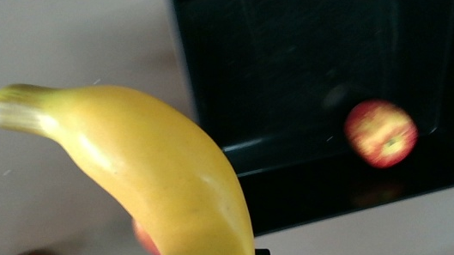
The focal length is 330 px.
[request] Hit the apple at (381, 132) from its right side, as seen in the image: would it move toward the picture's middle?
[reply] Yes
[request] If the apple is towed to the left on screen, is it being pulled toward the banana?
[reply] Yes
[request] Suppose a leash fixed at the camera lets a toy go as far as the apple at most. Could the toy get to the banana?
[reply] Yes
[request] Rotate the picture 90 degrees clockwise: which edge, top or bottom, is the banana now closer to?
[reply] Top
